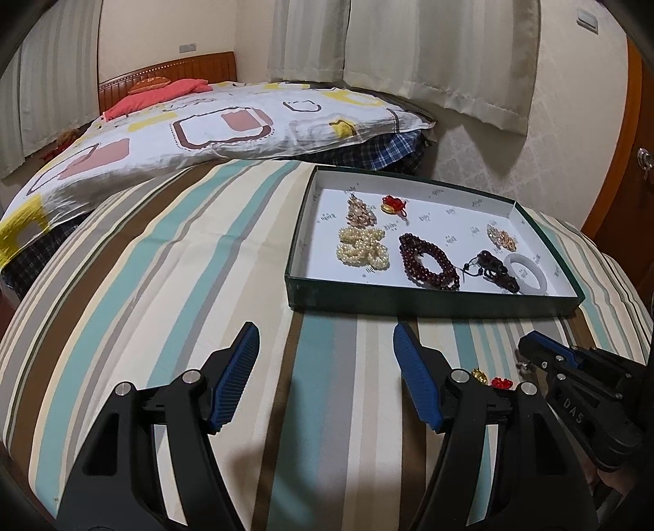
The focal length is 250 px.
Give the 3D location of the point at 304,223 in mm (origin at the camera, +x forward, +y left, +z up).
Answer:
(249, 23, 40)

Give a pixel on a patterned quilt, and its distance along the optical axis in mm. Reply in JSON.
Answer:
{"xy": [204, 127], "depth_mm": 513}

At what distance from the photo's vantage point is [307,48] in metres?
0.97

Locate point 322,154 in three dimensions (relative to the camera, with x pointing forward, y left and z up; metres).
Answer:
(0.667, 0.012, 0.308)

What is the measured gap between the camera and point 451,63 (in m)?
0.62

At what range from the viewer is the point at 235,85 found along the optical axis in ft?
5.43

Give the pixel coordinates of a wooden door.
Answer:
[642, 163]

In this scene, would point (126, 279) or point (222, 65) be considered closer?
point (126, 279)

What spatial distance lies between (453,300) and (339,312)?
0.295 ft

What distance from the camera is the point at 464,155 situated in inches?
32.57

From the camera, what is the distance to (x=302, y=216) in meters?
0.24

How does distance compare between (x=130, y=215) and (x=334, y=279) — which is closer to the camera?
(x=334, y=279)

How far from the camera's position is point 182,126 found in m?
0.50

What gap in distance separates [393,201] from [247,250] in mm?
188

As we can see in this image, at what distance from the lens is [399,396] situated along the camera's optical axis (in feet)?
0.48

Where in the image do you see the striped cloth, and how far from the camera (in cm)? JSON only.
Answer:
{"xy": [184, 286], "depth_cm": 19.9}

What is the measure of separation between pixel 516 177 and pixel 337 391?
3.168 feet

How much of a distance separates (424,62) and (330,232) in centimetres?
86.9

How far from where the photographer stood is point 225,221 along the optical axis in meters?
0.27

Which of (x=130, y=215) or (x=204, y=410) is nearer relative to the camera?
(x=204, y=410)
